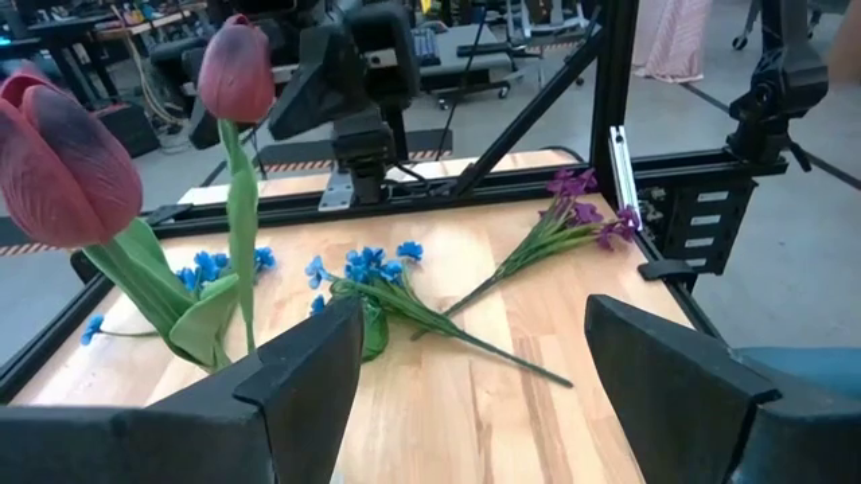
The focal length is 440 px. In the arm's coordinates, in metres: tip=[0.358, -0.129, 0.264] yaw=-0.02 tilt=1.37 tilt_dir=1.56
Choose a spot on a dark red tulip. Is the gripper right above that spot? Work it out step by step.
Dark red tulip: pixel (234, 81)
Going straight down, the gripper lands: below the image
Gap right in the image ~ -0.099 m
Gap up in the image ~ 0.126 m
Image right, in the arm's axes = (cos(yaw), sin(yaw)) = (cos(-0.02), sin(-0.02)) = (1.000, -0.020)
Image up, in the arm's axes = (-sin(yaw), cos(yaw)) = (0.020, 1.000)
Move = gap right * image right + gap up * image up = -0.099 * (1.000, -0.020) + 0.126 * (0.020, 1.000) = (-0.096, 0.128) m
New position = tip + move = (0.358, -0.129) + (-0.096, 0.128) = (0.262, -0.001) m
Length of the move = sqrt((-0.096)**2 + 0.128**2) = 0.160 m
Lined up (within 0.02 m)? 0.160 >= 0.02, so no
